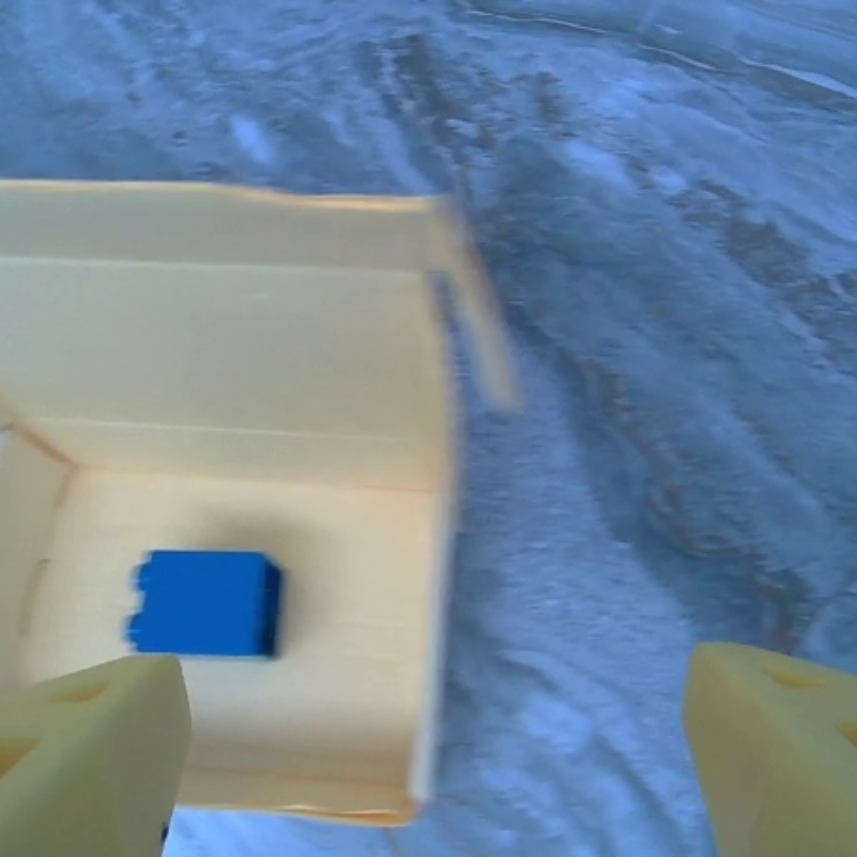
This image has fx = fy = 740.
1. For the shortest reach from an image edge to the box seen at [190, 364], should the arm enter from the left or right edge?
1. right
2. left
2
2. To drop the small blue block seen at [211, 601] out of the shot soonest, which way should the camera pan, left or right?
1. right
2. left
1
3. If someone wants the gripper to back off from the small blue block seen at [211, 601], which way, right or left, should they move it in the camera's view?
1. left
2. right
2
